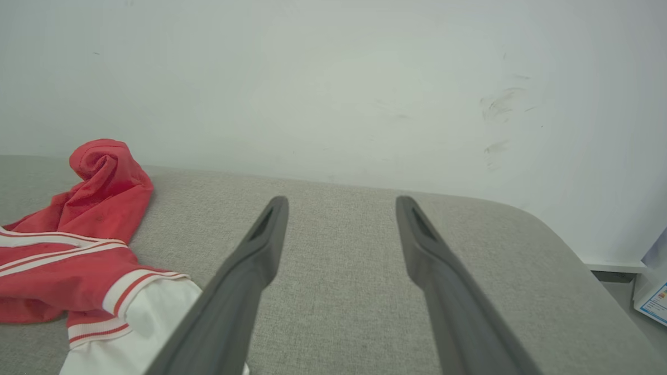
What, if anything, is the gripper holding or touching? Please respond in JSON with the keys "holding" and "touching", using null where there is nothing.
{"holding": null, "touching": null}
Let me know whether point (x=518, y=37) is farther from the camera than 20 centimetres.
Yes.
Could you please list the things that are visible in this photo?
The photo shows a red and white garment, a grey surface, a pale wall, two gripper fingers and part of a pale object with a blue-and-white label at the right edge.
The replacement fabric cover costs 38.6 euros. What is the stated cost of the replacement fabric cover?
The replacement fabric cover costs 38.6 euros.
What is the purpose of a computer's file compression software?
File compression software reduces the size of files so that they take up less storage space and can be transferred more quickly.
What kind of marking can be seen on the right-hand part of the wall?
There are faint brownish smudges or scuff marks on that part of the wall.
